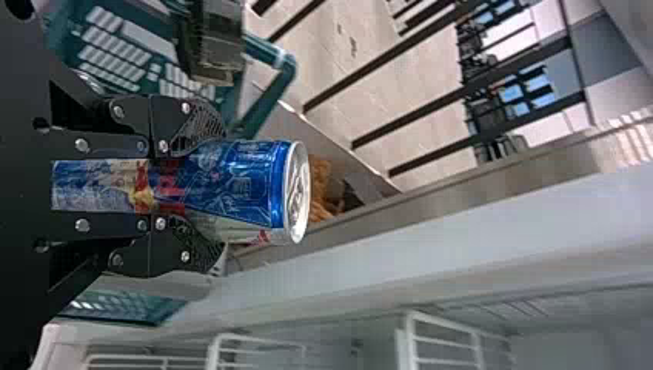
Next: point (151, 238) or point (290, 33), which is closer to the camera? point (151, 238)
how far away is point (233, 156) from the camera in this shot ~14.5 cm
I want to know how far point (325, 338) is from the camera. ~59.3 cm
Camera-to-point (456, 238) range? ~22.4 cm
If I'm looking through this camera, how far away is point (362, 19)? ~204.0 cm
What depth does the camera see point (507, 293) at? ~26.3 cm
